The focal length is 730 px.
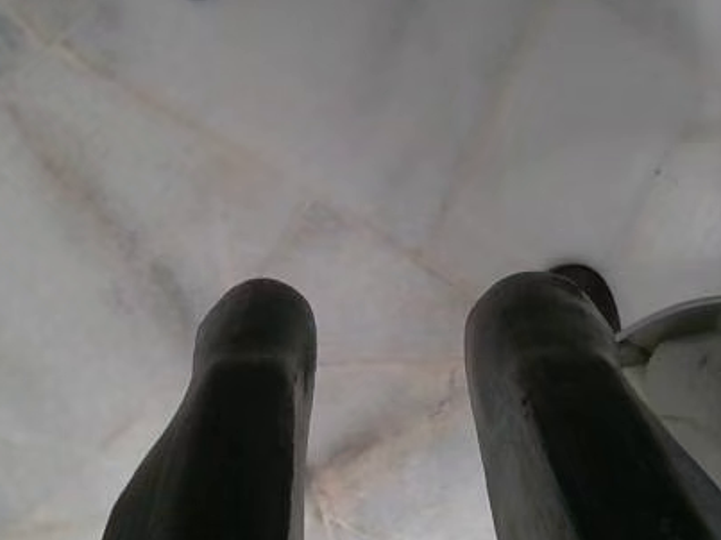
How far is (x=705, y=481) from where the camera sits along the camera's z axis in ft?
0.21

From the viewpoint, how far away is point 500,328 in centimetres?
8.6

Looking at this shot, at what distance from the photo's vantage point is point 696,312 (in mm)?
406

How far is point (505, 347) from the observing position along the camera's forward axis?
83mm

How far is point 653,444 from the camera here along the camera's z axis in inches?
2.51

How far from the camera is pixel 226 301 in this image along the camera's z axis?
0.314 ft

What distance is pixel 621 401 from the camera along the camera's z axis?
0.07 metres

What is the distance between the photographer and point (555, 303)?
0.09 metres
